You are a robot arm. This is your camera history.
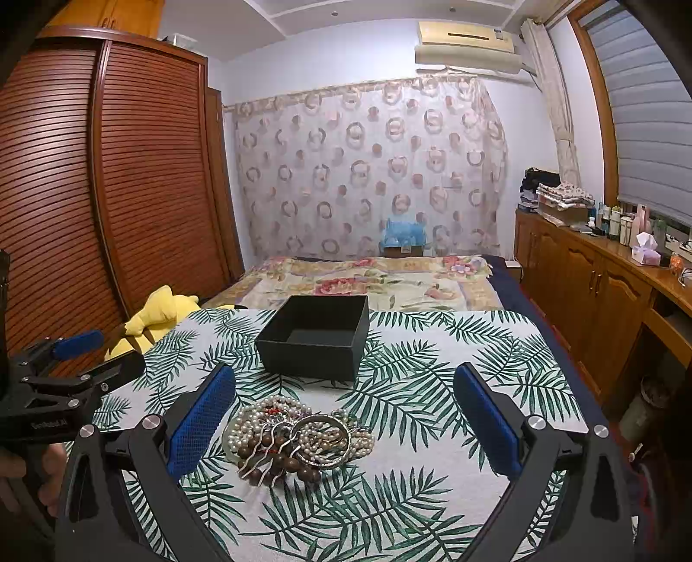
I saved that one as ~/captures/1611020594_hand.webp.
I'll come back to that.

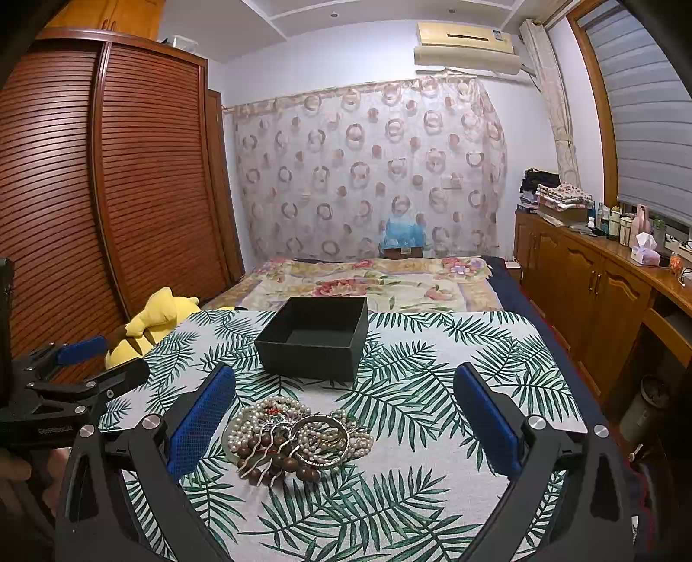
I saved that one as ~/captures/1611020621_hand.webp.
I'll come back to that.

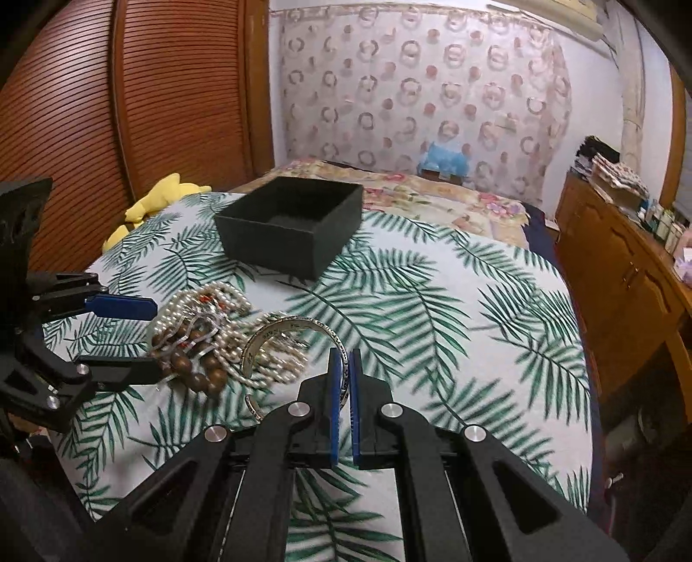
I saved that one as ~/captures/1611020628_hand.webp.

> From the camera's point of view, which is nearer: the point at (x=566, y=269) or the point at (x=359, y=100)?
the point at (x=566, y=269)
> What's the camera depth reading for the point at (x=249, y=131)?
1.20 m
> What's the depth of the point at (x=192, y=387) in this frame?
0.15 m
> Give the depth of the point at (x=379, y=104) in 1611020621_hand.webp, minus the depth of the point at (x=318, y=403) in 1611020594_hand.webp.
1.43 m
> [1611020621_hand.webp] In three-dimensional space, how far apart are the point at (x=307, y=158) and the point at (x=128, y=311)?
1.78 m
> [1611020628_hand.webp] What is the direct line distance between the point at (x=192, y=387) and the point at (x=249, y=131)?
1.47 m
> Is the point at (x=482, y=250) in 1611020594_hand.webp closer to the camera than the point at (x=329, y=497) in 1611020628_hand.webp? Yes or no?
no
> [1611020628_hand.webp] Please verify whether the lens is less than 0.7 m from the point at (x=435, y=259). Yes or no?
yes
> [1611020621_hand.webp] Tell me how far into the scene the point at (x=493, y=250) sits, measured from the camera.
1.96 m
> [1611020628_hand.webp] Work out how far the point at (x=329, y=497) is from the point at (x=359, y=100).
2.23 m
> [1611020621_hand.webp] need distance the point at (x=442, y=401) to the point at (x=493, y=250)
2.09 m
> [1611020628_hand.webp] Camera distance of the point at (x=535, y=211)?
1.07 m
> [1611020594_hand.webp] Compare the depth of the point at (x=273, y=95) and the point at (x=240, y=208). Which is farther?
the point at (x=240, y=208)
